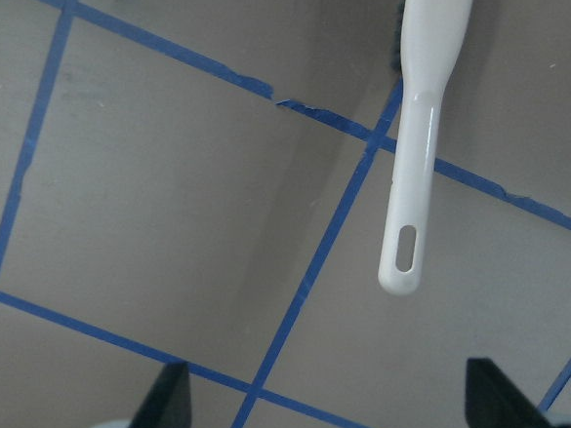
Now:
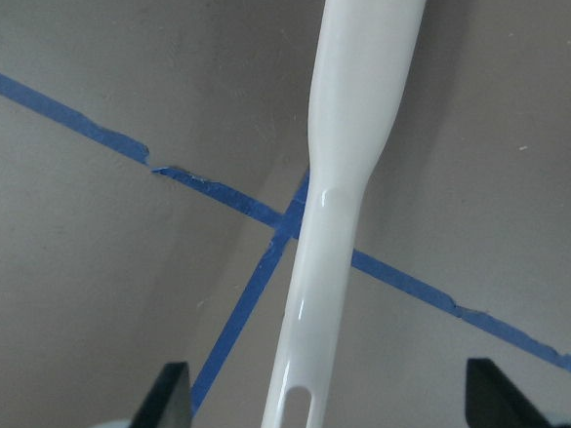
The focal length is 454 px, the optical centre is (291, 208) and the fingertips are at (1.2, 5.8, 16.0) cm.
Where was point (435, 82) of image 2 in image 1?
[485, 19]
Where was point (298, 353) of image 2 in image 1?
[406, 204]
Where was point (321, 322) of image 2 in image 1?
[420, 184]
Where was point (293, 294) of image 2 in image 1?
[399, 166]
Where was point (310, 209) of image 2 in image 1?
[407, 109]
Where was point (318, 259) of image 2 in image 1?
[414, 143]
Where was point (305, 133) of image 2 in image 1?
[387, 66]
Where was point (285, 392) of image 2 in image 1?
[398, 229]
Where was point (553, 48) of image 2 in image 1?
out of view
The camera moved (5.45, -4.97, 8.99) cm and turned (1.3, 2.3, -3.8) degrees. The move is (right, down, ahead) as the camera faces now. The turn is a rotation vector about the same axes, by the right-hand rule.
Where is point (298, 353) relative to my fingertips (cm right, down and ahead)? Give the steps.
Match in image 1: (406, 204)
Lens distortion: small
Without the rotation = (406, 204) rotated by (-1.3, -2.3, 3.8) degrees = (387, 221)
Disparity in y = 221 - 353 = -132 px
Pixels from centre = 221 - 208 = 13 px
Depth = (focal length * move down - pixels from centre * move ahead) / disparity = (454 * (-4.97) - 13 * 8.99) / (-132) = (-2256.38 - 116.87) / (-132) = -2373.25 / (-132) = 18.0 cm
Right of the camera = (x - centre x) * depth / focal length = (298 - 291) * 18.0 / 454 = 0.3 cm
Down from the camera = (y - centre y) * depth / focal length = (353 - 208) * 18.0 / 454 = 5.7 cm
Offset = (right, down, depth) - fingertips = (0.3, 5.7, 18.0) - (1.2, 5.8, 16.0) = (-0.9, -0.1, 2.0) cm
Between the fingers? no
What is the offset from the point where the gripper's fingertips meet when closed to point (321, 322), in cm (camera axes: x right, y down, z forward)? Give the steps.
Match in image 1: (420, 184)
Lens distortion: small
Without the rotation = (420, 184) rotated by (-1.3, -2.3, 3.8) degrees = (401, 202)
Disparity in y = 202 - 322 = -120 px
Pixels from centre = 202 - 208 = -6 px
Depth = (focal length * move down - pixels from centre * move ahead) / disparity = (454 * (-4.97) - (-6) * 8.99) / (-120) = (-2256.38 - (-53.94)) / (-120) = -2202.44 / (-120) = 18.4 cm
Right of the camera = (x - centre x) * depth / focal length = (321 - 291) * 18.4 / 454 = 1.2 cm
Down from the camera = (y - centre y) * depth / focal length = (322 - 208) * 18.4 / 454 = 4.6 cm
Offset = (right, down, depth) - fingertips = (1.2, 4.6, 18.4) - (1.2, 5.8, 16.0) = (0.0, -1.2, 2.4) cm
Between the fingers? no
